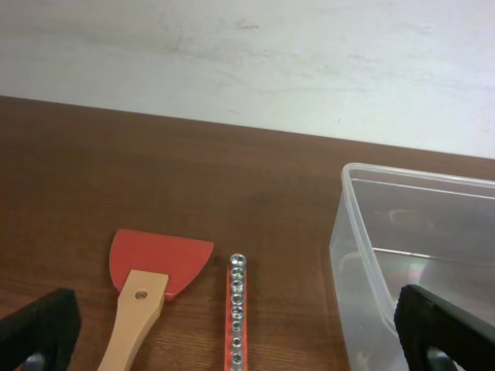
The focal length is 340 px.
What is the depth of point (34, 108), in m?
0.591
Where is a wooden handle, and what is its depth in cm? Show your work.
Pixel: (141, 294)
Endpoints: (116, 318), (149, 327)
Apparent size = sqrt((149 - 116)**2 + (327 - 318)**2) = 34 px
Physical size ~ 2.6 cm
Depth = focal length * physical size / apparent size = 340 * 2.6 / 34 = 26.0 cm
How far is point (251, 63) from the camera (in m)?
0.564
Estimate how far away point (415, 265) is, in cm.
35.9
